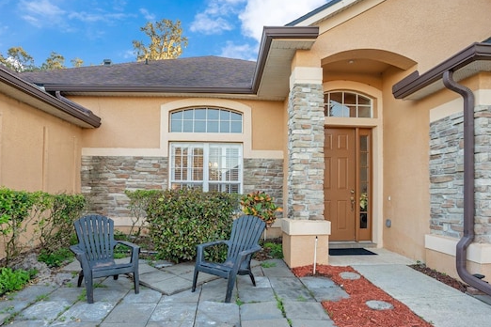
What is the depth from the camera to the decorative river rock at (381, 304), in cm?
312.7
